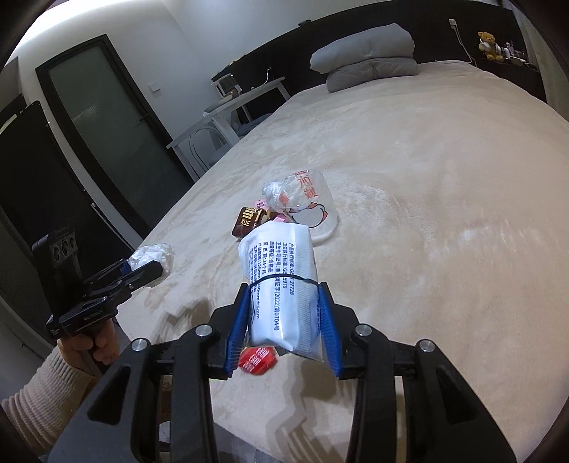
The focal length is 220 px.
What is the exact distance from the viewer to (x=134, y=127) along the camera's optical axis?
3.870ft

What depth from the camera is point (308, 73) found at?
1.44 meters

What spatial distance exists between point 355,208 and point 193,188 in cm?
67.3

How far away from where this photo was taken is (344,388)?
14.8 centimetres

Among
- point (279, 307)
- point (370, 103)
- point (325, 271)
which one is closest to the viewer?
point (279, 307)

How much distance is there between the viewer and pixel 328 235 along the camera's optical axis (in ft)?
0.92

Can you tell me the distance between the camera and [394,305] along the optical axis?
174 millimetres

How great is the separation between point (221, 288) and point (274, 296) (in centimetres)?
22.8

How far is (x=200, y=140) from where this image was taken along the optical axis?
59.63 inches

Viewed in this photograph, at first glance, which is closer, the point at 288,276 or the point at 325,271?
the point at 288,276

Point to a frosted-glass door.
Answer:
(107,118)

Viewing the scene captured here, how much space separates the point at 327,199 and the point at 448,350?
216 mm

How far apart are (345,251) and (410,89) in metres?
0.79

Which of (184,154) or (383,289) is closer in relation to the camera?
(383,289)

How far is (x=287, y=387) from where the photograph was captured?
173 millimetres

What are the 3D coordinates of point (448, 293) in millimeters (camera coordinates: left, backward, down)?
(-151, -150, 52)

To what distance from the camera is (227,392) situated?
0.20 meters

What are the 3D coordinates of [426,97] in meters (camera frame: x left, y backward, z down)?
(-0.458, -0.472, -0.440)

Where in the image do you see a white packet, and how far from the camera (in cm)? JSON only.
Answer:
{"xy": [281, 285], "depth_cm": 10.3}
